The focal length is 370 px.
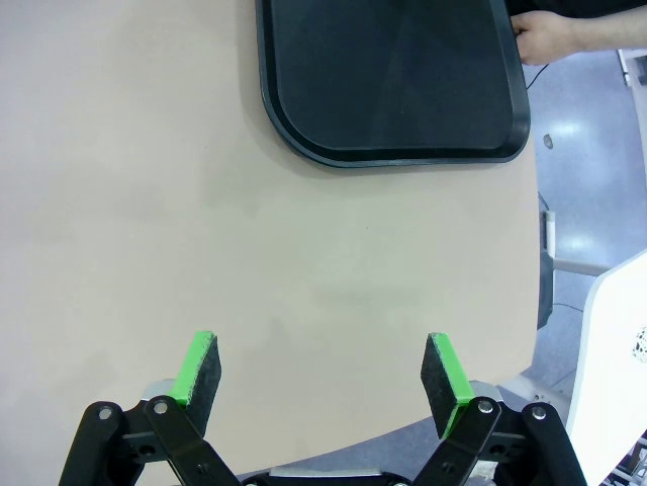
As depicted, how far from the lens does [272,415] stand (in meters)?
0.276

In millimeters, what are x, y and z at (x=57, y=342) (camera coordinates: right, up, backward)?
(-198, -67, -212)

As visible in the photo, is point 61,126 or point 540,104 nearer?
point 61,126

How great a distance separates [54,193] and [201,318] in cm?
14.2

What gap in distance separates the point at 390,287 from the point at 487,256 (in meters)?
0.112

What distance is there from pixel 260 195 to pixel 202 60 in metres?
0.110

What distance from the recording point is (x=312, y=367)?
283 millimetres

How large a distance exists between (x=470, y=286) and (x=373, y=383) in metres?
0.129

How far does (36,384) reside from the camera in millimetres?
207

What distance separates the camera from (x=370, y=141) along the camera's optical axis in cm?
27.1

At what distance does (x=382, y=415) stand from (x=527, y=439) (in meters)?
0.255

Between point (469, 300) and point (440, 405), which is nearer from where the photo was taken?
point (440, 405)

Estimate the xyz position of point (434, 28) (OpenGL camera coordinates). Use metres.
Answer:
(0.101, 0.204, -0.282)

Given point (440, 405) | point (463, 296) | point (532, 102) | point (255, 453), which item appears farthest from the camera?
point (532, 102)

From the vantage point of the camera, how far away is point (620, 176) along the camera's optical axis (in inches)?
74.14

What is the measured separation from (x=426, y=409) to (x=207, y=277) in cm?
24.3

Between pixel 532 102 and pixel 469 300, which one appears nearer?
pixel 469 300

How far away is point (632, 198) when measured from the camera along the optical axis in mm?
1978

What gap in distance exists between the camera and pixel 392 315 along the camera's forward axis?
301 mm

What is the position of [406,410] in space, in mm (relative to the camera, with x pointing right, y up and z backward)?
(79, -152, -321)

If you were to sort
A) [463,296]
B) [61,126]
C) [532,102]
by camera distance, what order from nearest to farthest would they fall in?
[61,126] < [463,296] < [532,102]

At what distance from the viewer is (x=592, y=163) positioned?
5.708ft

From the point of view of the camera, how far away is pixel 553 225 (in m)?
1.585
